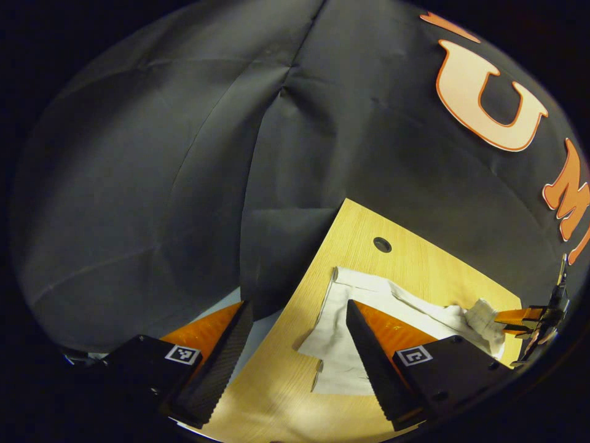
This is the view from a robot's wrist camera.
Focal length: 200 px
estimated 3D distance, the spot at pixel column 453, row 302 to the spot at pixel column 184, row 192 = 0.714 m
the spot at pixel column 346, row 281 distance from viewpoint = 0.325 m
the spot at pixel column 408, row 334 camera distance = 0.081 m
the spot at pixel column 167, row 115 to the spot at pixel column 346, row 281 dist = 0.458 m
